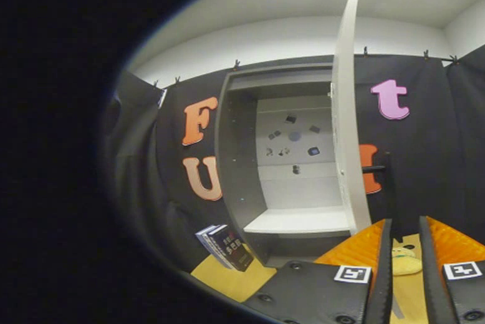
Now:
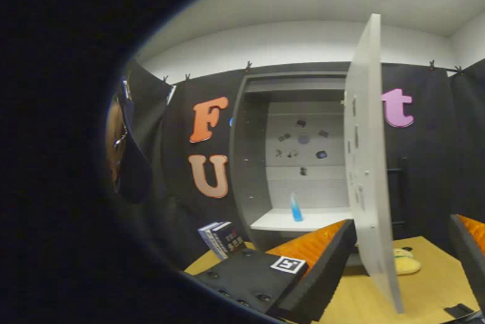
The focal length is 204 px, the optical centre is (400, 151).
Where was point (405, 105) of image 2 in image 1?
[400, 97]
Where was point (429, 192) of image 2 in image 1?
[427, 186]
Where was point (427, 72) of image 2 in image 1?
[422, 62]
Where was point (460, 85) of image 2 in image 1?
[456, 74]
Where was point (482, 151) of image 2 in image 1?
[481, 142]
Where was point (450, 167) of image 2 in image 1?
[448, 160]
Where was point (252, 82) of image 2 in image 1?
[235, 79]
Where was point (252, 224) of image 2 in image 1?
[245, 227]
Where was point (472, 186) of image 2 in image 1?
[471, 179]
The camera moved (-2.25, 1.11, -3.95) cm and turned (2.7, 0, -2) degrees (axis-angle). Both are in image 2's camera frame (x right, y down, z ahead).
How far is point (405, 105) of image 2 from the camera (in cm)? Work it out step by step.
Match in image 1: (400, 97)
Lens distortion: too large to triangulate
Estimated depth ≈ 121.0 cm
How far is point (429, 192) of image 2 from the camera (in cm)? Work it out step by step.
Match in image 1: (427, 186)
Lens distortion: too large to triangulate
Estimated depth ≈ 116.9 cm
